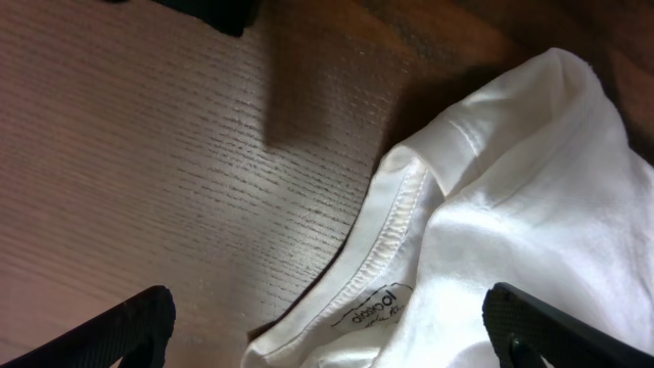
**Question:** The creased T-shirt seen at (509, 198) stays put while the label seen at (378, 311) is moved to it. Is that move closer to the camera or farther from the camera?
**Answer:** closer

**Question:** Taking the label seen at (378, 311) as the fixed target, in which direction, right or left, must the creased T-shirt seen at (509, 198) travel within the frame?
**Answer:** left

**Question:** vertically in the picture, does the label seen at (378, 311) go down or up to reach the creased T-shirt seen at (509, 198)?
**Answer:** up

